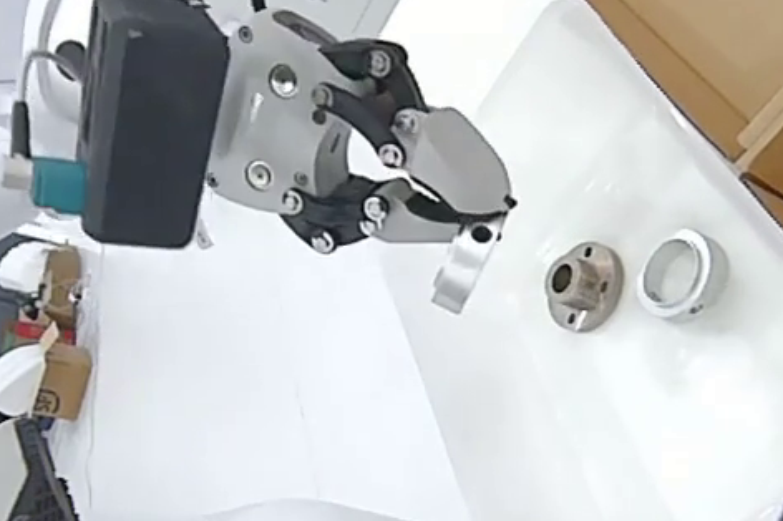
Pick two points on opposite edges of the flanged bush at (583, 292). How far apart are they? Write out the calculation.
Actual span: about 5.3 cm
Edge pixels: (583, 243), (583, 331)
Span in the image = 331 - 243 = 88 px
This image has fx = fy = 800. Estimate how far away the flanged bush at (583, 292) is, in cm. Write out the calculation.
Distance from the camera = focal length * actual span / span in the image = 800 * 5.3 / 88 = 48.2 cm
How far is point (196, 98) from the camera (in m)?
0.219
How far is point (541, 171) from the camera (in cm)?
50.3
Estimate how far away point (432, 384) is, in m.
0.441
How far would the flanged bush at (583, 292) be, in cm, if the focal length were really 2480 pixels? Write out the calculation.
Distance from the camera = focal length * actual span / span in the image = 2480 * 5.3 / 88 = 149.4 cm
